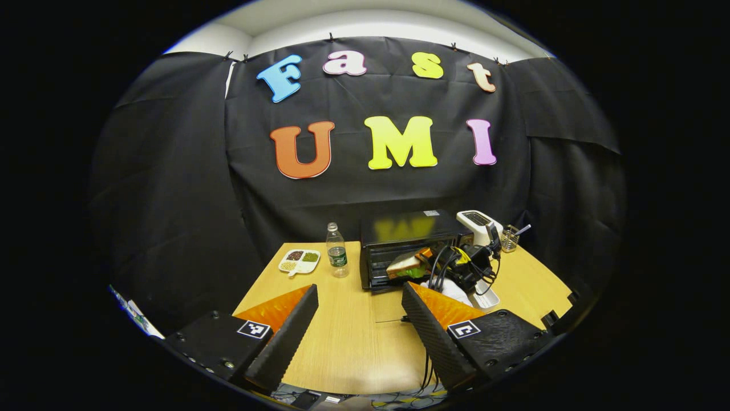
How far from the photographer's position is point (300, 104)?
724 millimetres

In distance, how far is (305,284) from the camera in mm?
544

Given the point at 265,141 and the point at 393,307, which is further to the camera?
the point at 265,141

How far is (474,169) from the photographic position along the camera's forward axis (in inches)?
32.58

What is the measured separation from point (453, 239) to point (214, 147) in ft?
3.467

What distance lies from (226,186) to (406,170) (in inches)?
35.37

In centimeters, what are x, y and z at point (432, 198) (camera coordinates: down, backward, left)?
(-6.4, -86.5, -34.7)

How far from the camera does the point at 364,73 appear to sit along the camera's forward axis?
27.17 inches

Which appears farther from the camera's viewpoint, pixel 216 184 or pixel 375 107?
pixel 375 107

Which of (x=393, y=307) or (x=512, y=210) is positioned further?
(x=512, y=210)

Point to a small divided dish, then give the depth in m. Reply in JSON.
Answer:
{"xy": [299, 261], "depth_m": 0.653}

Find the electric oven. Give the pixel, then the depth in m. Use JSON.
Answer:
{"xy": [413, 228], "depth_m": 0.521}

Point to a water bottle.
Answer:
(337, 258)

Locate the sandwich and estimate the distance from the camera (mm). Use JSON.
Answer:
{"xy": [406, 264], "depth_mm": 475}

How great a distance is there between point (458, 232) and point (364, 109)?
74.3 cm

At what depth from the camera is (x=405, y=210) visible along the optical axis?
0.878m

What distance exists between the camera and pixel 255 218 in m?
0.851

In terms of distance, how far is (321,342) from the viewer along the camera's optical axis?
324 mm

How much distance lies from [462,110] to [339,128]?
68.2cm

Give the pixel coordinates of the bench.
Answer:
(353,348)

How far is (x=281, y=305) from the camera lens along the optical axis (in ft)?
0.333

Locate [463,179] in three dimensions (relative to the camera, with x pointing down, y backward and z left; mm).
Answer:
(-184, -843, -533)
